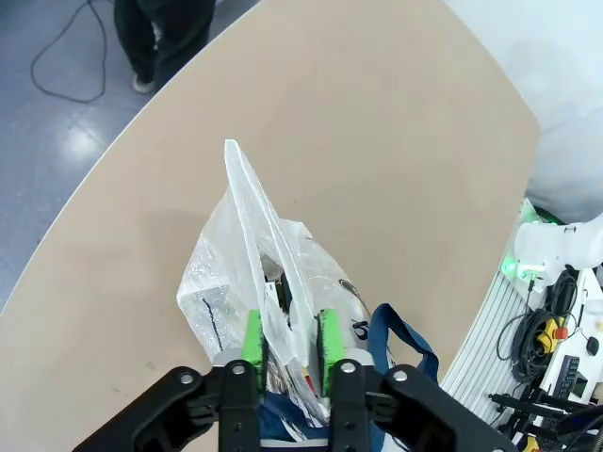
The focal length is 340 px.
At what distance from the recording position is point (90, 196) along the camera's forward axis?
1.064 ft

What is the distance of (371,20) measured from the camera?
471 mm

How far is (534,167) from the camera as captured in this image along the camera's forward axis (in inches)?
56.02

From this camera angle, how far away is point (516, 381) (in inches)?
28.76

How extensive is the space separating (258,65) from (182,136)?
13.7 centimetres

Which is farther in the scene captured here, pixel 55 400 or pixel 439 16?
pixel 439 16

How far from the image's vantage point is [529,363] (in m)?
0.710

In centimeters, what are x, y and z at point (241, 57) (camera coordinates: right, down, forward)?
(-7.6, -21.9, 39.2)

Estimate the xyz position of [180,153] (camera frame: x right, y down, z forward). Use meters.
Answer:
(-0.137, -0.087, 0.364)

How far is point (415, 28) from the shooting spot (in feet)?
1.661

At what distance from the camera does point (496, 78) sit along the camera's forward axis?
1.933 feet

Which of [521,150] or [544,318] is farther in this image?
[544,318]

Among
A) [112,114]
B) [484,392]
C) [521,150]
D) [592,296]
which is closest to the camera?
[521,150]

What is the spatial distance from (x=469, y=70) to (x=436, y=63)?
0.096 metres

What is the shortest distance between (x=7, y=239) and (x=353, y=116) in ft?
4.217

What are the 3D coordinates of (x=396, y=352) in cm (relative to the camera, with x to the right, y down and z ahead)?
(13.7, 17.6, 45.7)

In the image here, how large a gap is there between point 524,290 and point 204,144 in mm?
793

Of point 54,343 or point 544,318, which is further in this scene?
point 544,318

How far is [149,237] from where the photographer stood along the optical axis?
35.0 cm

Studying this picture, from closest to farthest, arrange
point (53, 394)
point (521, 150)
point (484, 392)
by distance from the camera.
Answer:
1. point (53, 394)
2. point (521, 150)
3. point (484, 392)

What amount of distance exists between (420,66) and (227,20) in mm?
1127

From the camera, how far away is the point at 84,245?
0.321m

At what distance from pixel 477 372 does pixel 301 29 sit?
0.762 meters
